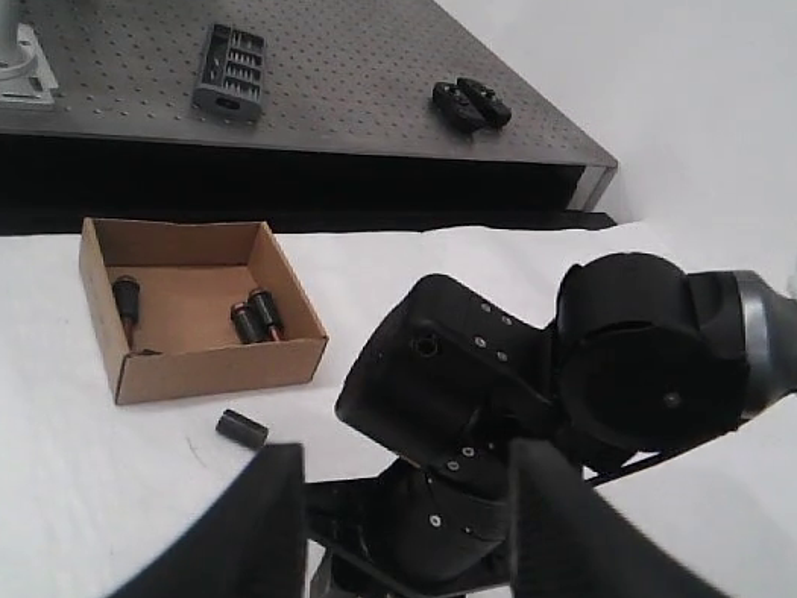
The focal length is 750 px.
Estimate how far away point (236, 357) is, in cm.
52.8
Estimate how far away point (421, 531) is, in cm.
31.0
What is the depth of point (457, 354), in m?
0.270
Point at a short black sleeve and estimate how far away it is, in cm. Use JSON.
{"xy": [242, 431], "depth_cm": 52.2}
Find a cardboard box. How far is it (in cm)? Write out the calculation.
Pixel: (222, 369)
Opposite edges: (91, 314), (302, 290)
Size in the image = √((302 − 91)² + (314 − 290)²) = 212 px
Actual size ≈ 15.7 cm
Distance = focal length × actual size / size in the image = 750 × 15.7 / 212 = 55.5 cm
